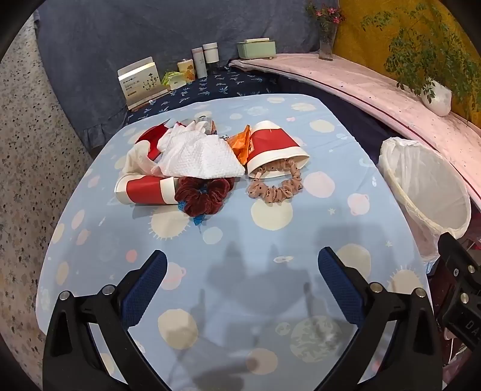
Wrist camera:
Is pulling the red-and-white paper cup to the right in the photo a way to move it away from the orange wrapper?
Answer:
no
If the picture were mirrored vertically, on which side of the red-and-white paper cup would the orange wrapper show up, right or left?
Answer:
right
